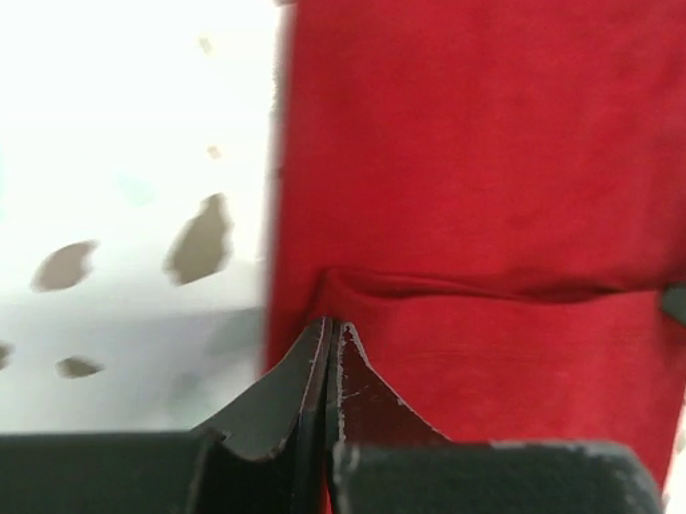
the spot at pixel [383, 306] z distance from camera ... 16.8 cm
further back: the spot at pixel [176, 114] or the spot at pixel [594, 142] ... The spot at pixel [594, 142]
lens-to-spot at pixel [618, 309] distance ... 23.9 cm
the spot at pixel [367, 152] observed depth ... 15.6 cm
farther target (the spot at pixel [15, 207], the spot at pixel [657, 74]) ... The spot at pixel [657, 74]
